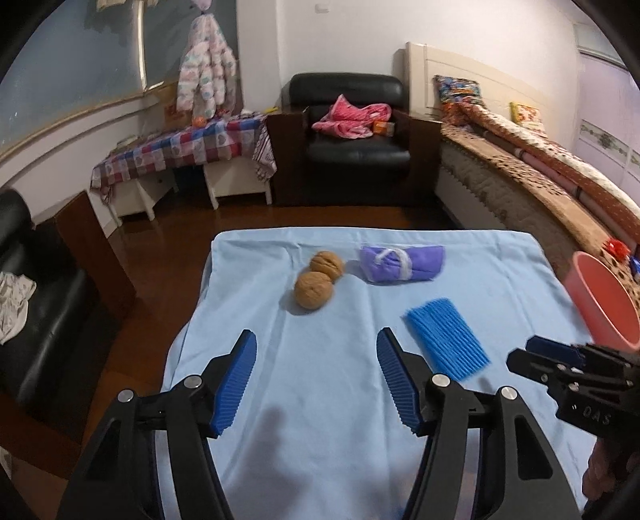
The surface at (507, 343) and the rolled purple cloth seen at (402, 264): distance (mm)? No need to be exact. Number only. 153
Depth ordering question: the rolled purple cloth seen at (402, 264) in front of the surface at (377, 155) relative to the camera? Yep
What's the depth to the surface at (202, 161) (mm)? No need to be exact. Number only. 1170
Please report the distance between the lens and the surface at (279, 137). Give it in mm. No need to be exact. Number only. 1101
